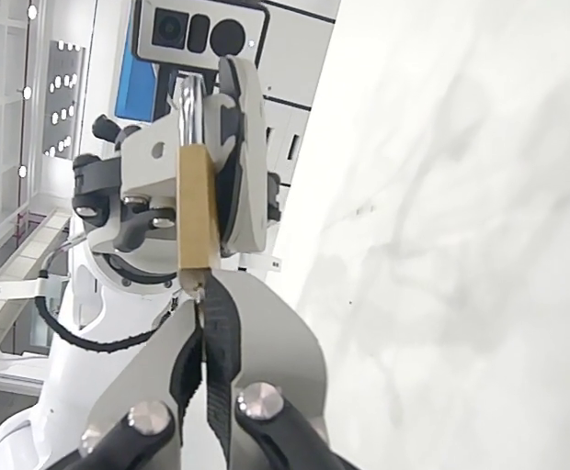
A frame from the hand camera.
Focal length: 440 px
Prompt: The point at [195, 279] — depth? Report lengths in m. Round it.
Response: 0.12 m

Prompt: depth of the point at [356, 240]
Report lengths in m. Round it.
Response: 0.38 m

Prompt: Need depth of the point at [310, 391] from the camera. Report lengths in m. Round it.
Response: 0.10 m

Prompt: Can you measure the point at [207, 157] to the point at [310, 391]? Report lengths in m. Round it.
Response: 0.07 m

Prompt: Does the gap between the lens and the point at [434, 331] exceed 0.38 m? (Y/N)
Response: N

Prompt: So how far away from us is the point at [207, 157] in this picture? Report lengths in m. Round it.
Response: 0.13 m

